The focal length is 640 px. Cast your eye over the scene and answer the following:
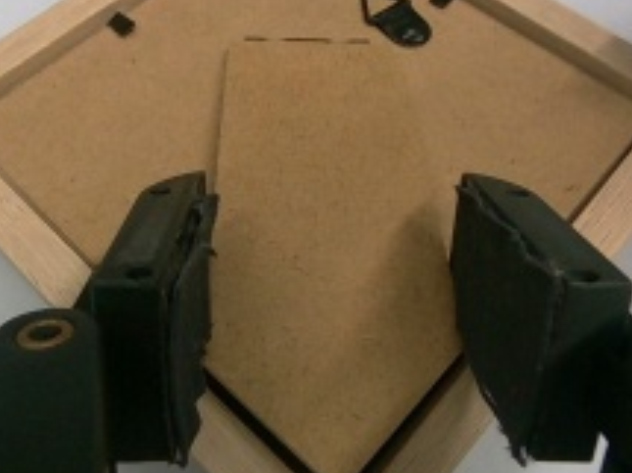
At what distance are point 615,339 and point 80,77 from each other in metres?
0.111

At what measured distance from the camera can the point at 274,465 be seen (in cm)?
9.6

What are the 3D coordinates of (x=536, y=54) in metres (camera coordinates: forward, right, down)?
(0.138, 0.047, -0.039)

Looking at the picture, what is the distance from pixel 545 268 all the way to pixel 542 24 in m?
0.085

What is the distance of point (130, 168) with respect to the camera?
121 millimetres

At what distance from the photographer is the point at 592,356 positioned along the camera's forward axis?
7.2 centimetres

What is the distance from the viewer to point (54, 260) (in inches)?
4.27

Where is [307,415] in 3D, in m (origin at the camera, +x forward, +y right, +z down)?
(0.099, -0.002, 0.027)

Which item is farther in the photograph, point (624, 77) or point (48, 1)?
point (48, 1)

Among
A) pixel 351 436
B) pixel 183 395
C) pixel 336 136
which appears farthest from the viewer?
pixel 336 136

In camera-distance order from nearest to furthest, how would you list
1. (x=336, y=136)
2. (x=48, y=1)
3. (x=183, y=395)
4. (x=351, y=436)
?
(x=183, y=395) < (x=351, y=436) < (x=336, y=136) < (x=48, y=1)

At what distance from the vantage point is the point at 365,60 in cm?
13.3

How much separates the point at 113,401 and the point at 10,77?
0.086 metres

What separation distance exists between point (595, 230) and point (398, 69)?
0.050 meters

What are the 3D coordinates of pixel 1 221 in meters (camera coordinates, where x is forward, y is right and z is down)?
(0.111, -0.057, -0.003)

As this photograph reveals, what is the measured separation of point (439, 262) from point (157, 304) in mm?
47

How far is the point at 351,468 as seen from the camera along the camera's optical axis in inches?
3.79

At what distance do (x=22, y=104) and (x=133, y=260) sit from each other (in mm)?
72

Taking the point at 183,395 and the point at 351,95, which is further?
the point at 351,95

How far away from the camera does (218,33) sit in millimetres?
138

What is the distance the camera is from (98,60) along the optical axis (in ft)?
0.437

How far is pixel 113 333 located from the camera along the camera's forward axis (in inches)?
2.75

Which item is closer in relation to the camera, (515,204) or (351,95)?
(515,204)
